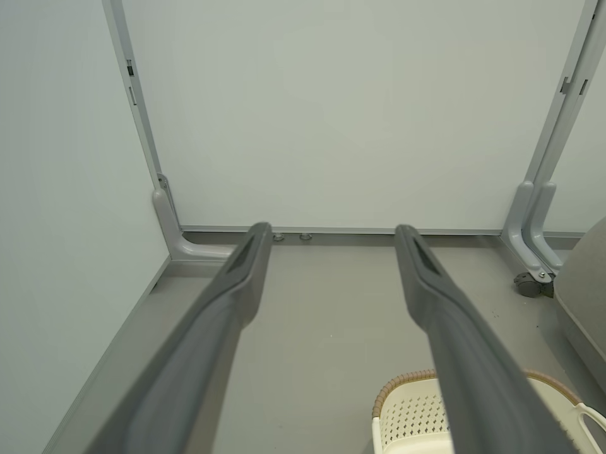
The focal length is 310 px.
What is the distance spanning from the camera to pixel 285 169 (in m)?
0.781

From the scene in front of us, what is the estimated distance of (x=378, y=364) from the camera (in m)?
0.615

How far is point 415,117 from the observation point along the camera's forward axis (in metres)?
0.696

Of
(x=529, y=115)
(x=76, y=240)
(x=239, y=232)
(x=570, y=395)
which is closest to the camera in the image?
(x=570, y=395)

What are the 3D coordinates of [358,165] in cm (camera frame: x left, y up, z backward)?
(-14.3, 15.7, -76.6)

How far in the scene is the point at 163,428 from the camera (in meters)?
0.054

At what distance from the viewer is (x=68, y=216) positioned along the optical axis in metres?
0.466

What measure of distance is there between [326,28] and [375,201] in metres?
0.425

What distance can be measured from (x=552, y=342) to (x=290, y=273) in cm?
62.4

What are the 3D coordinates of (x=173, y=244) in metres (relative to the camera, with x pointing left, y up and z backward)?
(0.306, -0.040, -0.760)

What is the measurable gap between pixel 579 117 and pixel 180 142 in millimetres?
963

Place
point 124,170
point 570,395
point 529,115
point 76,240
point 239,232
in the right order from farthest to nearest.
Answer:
point 239,232 > point 529,115 > point 124,170 > point 76,240 > point 570,395

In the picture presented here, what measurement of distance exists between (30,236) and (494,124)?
2.935ft

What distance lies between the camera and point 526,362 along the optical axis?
1.959ft

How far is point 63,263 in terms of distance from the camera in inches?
18.10

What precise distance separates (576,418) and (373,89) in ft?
2.197

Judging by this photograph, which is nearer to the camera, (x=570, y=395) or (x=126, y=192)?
(x=570, y=395)

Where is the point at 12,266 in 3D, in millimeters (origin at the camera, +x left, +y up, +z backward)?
(349, -47, -381)

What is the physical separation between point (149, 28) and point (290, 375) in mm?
750

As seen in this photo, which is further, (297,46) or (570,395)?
(297,46)

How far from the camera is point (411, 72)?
2.114 feet

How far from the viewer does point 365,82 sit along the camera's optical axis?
0.661m
